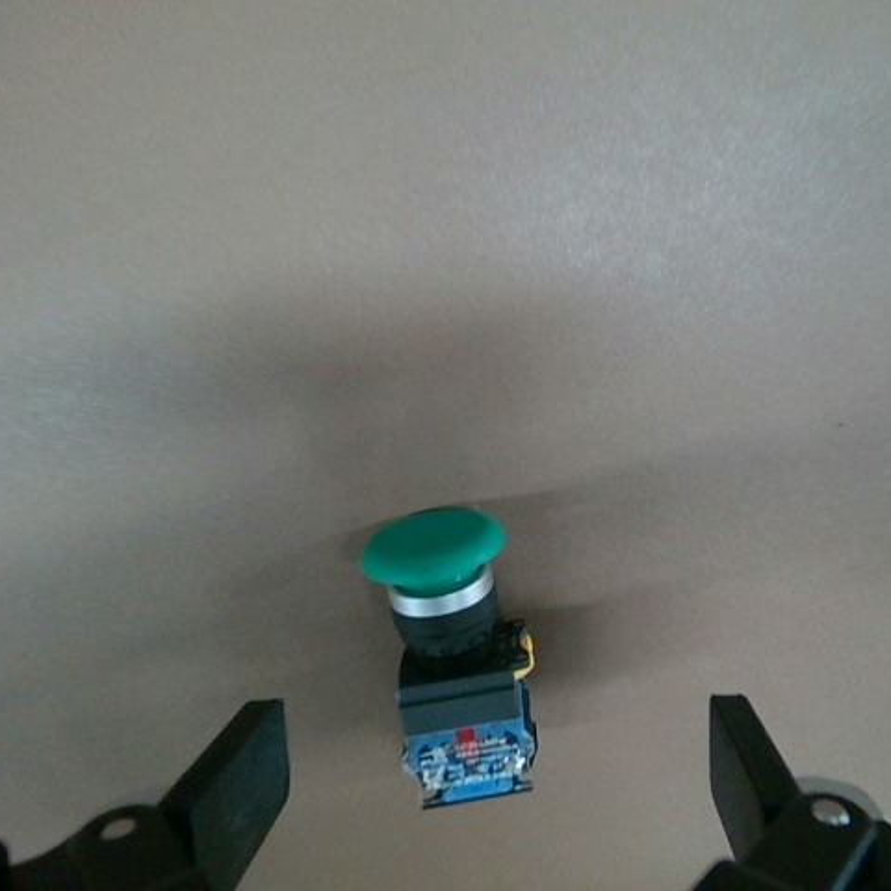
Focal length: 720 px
How much is the width of the green-capped button?
1.5 inches
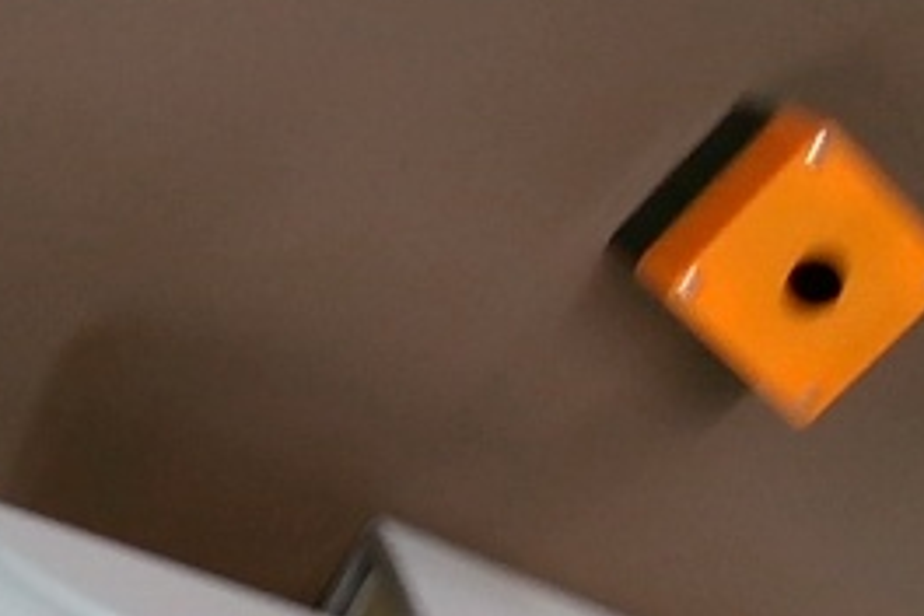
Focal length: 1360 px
How much is the width of the orange box?
3.7 inches
